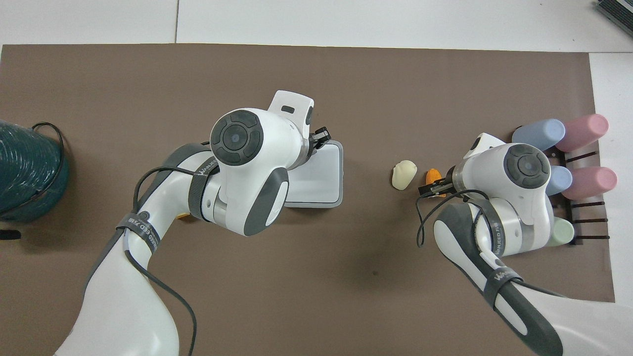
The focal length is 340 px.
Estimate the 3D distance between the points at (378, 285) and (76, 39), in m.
1.047
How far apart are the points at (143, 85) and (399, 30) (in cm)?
71.4
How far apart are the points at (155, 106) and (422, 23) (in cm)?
76.1
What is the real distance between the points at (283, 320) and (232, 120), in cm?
58.4
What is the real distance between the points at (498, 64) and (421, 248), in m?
0.548
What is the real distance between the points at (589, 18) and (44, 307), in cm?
162.8
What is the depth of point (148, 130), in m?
0.890
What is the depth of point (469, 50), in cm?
93.0
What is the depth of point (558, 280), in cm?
85.2
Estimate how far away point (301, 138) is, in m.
0.536
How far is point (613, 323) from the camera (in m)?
0.377
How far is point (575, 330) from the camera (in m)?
0.389
